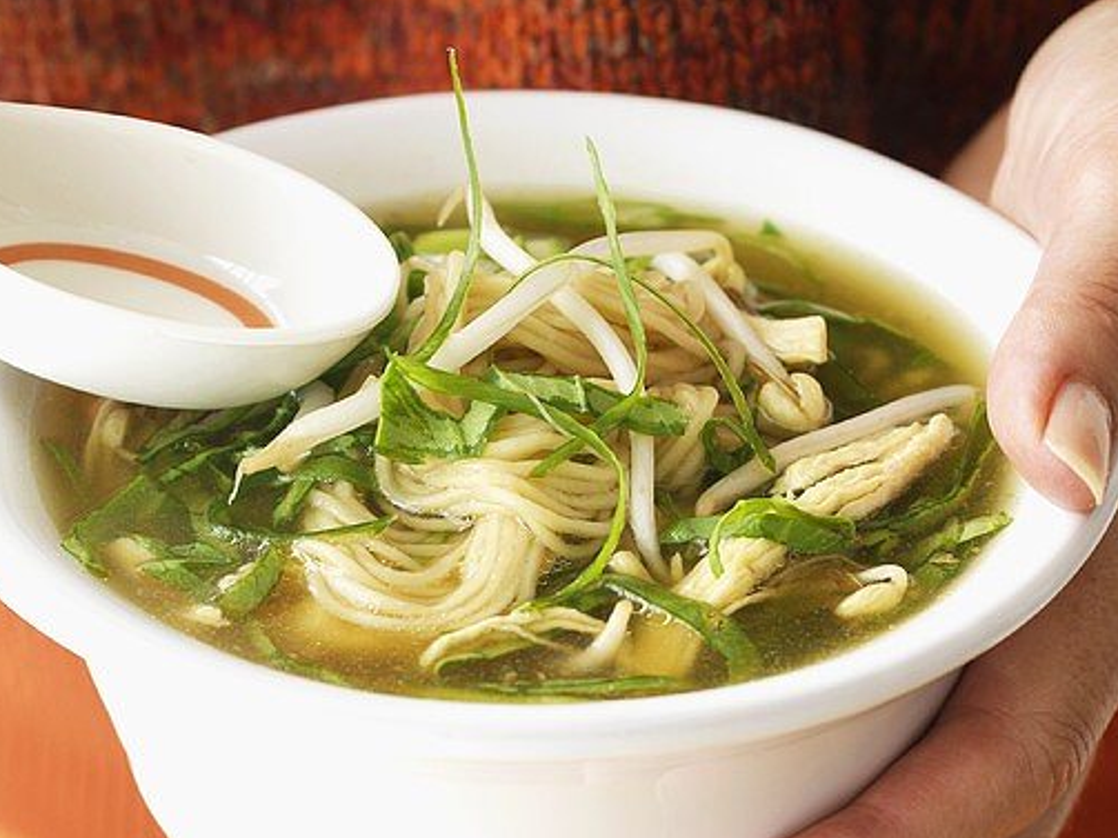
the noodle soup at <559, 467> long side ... 13 centimetres
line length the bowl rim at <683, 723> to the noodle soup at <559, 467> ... 7 centimetres
